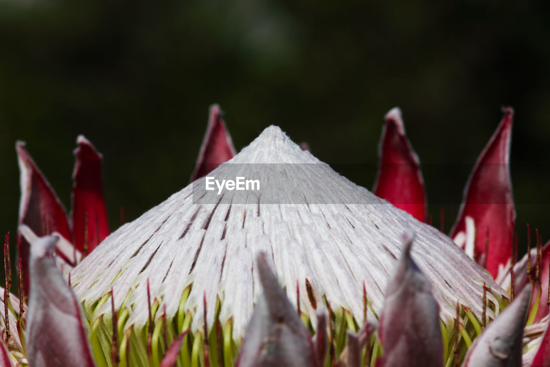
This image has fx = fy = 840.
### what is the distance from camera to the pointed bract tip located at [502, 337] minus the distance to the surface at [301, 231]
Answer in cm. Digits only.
-2.2

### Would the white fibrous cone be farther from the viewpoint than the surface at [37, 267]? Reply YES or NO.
YES

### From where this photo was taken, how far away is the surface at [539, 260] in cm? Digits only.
18.1

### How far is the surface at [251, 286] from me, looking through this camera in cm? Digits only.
14.0

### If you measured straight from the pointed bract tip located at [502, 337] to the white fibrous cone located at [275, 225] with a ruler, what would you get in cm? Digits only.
4.4

